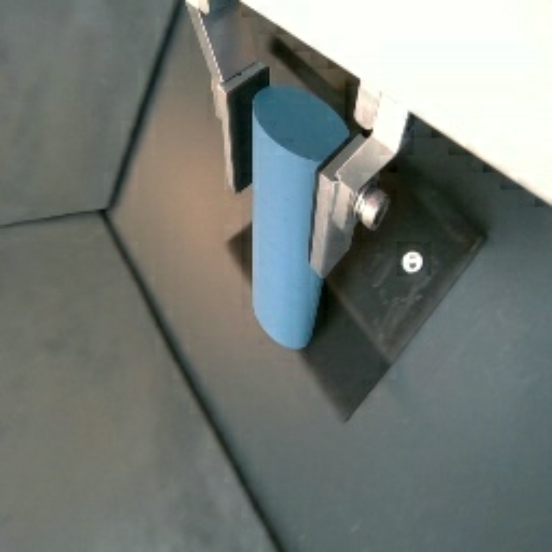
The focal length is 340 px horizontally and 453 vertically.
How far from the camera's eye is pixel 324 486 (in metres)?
0.247

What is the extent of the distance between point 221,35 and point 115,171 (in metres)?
0.283

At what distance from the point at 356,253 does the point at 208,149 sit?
0.152 metres

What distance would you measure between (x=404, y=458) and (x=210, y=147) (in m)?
0.233

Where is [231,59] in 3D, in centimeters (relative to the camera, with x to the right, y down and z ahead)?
(-1.4, -6.1, 12.6)

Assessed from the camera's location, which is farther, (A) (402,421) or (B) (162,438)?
(B) (162,438)

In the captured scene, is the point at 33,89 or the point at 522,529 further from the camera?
the point at 33,89

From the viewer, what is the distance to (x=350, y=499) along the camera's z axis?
0.774 feet

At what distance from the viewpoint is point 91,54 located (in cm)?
31.2

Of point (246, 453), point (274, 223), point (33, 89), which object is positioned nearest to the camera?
point (274, 223)

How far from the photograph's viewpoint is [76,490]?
0.280 metres

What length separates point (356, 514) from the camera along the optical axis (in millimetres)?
234

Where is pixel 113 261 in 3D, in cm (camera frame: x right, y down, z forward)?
(-16.9, -1.1, 36.2)

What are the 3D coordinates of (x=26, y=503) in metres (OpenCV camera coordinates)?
(-0.202, 0.142, 0.278)

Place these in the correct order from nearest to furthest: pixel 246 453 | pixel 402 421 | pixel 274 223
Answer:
pixel 274 223 → pixel 402 421 → pixel 246 453

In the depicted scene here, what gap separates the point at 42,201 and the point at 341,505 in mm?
382

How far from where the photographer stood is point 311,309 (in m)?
0.177

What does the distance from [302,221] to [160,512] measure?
23.5 cm

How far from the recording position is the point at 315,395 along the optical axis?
24.7 cm

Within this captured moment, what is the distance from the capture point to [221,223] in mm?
289

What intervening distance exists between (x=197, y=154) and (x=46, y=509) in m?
0.258

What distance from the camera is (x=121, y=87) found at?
0.324 meters
